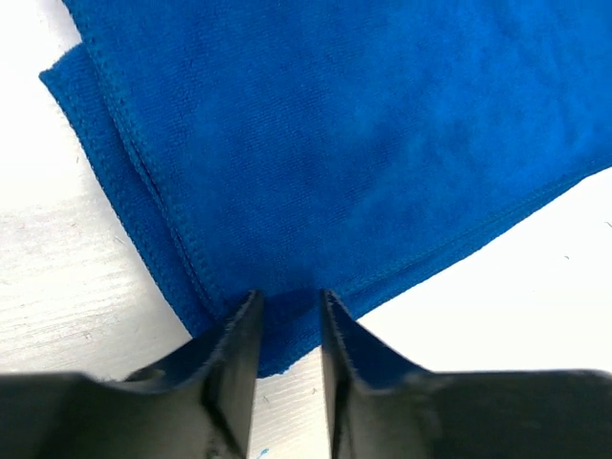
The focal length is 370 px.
### Is the robot's tool lined up with the blue towel located at column 290, row 148, allowing 20 millimetres of error? Yes or no?
no

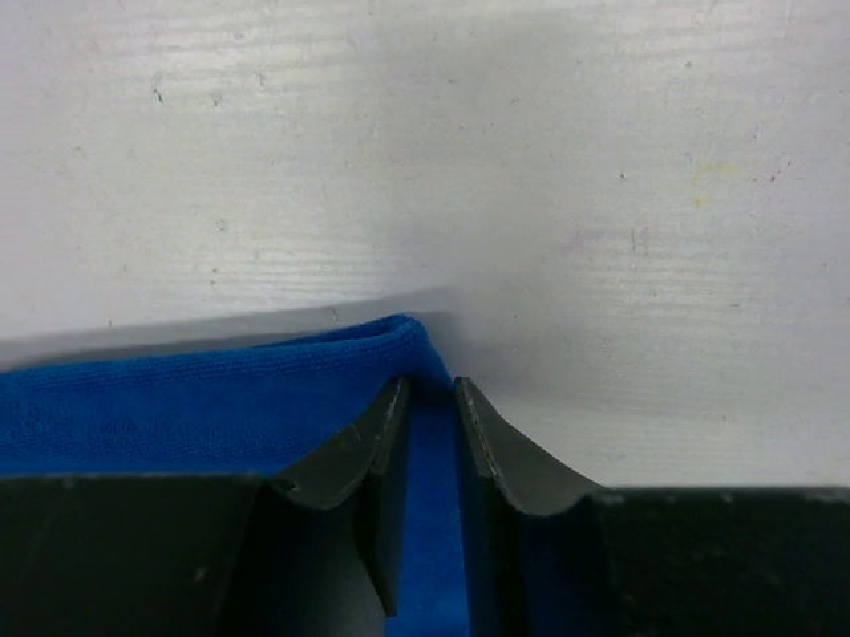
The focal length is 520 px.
### Is the robot's tool lined up with the blue towel located at column 243, row 410, allowing 39 millimetres of error? Yes or no?
no

